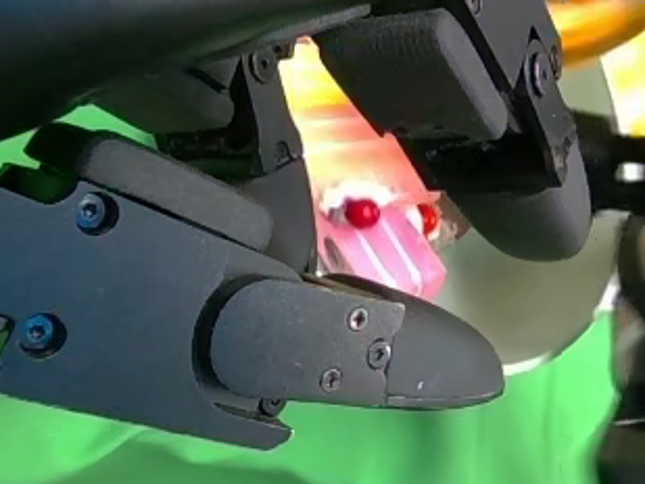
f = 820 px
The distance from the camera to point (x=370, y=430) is three hundred seventy-six millimetres.
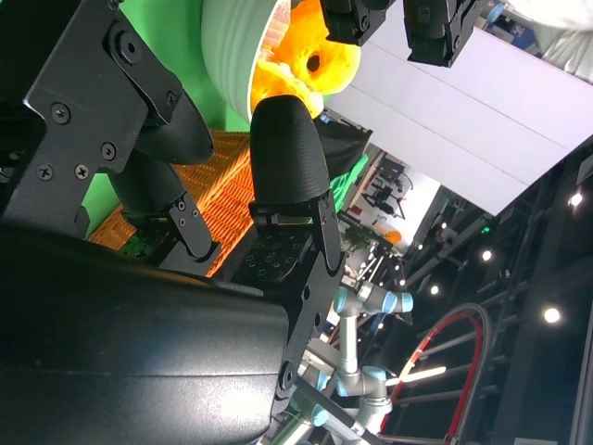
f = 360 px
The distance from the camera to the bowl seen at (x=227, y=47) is three hundred twenty-six millimetres.
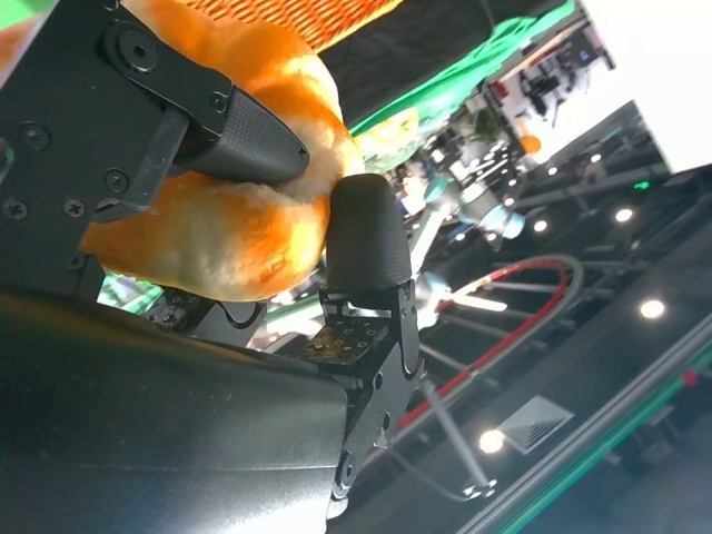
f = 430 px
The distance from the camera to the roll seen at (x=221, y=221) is ninety-one millimetres.
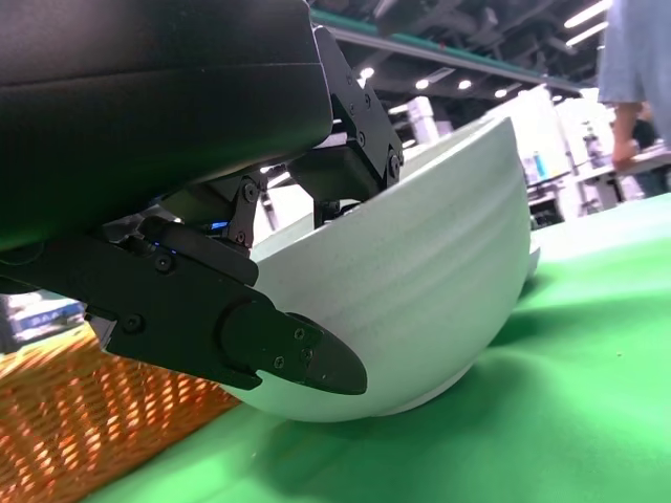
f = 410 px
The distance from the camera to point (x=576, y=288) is two hundred eighty millimetres.
